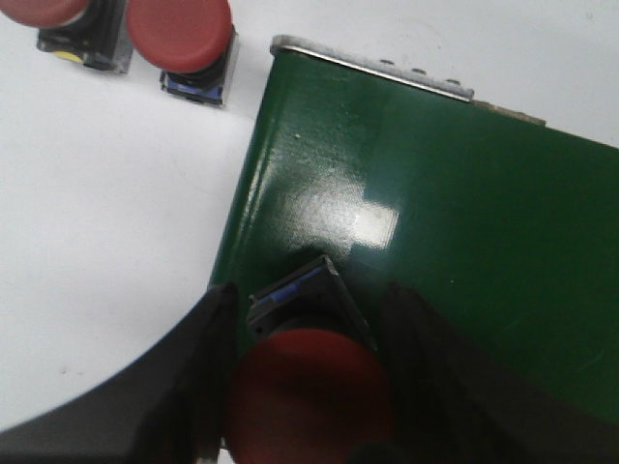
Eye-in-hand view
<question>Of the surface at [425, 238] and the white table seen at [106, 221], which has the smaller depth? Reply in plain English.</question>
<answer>Out of the surface at [425, 238] and the white table seen at [106, 221], closest to the camera is the surface at [425, 238].</answer>
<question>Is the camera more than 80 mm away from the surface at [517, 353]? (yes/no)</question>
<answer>Yes.</answer>
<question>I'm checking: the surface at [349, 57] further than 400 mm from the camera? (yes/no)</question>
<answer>No.</answer>
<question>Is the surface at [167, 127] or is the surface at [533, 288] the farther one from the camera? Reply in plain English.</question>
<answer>In terms of distance to the camera, between the surface at [167, 127] and the surface at [533, 288] the larger belongs to the surface at [167, 127].</answer>
